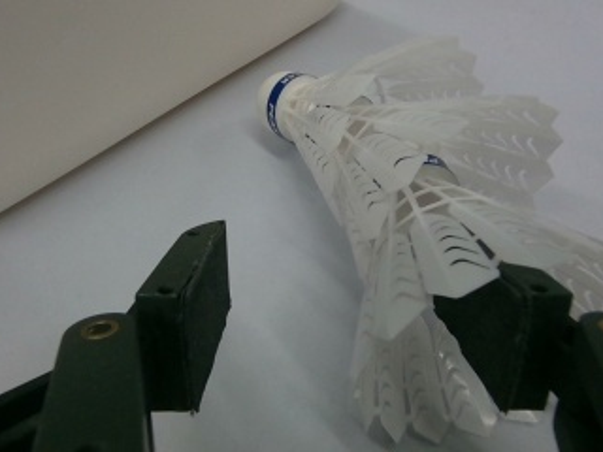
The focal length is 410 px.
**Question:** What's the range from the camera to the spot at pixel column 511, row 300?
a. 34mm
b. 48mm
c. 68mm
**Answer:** c. 68mm

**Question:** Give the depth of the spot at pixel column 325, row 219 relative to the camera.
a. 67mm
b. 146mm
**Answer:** b. 146mm

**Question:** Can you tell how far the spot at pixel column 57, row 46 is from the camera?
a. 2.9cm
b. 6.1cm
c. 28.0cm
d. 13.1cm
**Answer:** d. 13.1cm

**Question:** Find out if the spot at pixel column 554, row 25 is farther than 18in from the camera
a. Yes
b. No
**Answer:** b. No

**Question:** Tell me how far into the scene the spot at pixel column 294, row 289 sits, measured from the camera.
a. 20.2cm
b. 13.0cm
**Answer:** b. 13.0cm

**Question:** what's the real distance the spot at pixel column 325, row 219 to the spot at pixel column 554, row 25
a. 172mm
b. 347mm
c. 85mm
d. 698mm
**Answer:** a. 172mm

